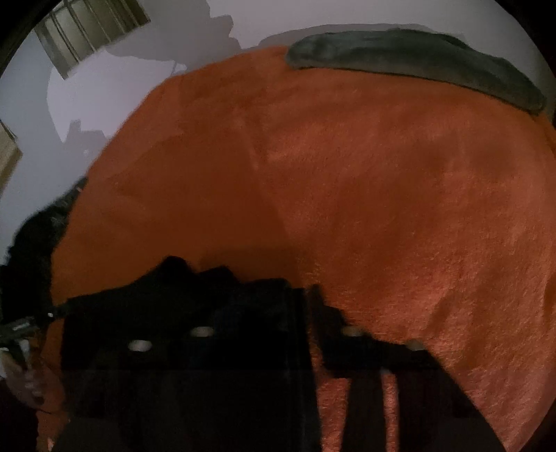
Which is farther out, pixel (174, 174) or pixel (387, 115)?
=> Pixel (174, 174)
Next: pixel (378, 107) or pixel (193, 152), which is closer to the camera?
=> Pixel (378, 107)
Does pixel (161, 190) fall at a range of less than 36 centimetres from the camera? (yes/no)
=> Yes
Depth to pixel (174, 122), please. Roughly is fine. Spell it out.
=> Thirty-seven centimetres
Find the depth of pixel (245, 128). Roughly is fine. Spell it out.
=> Twenty-six centimetres
Pixel (193, 152) and pixel (174, 122): distance? Roughly is fine. Spell it out.
=> Eighteen centimetres
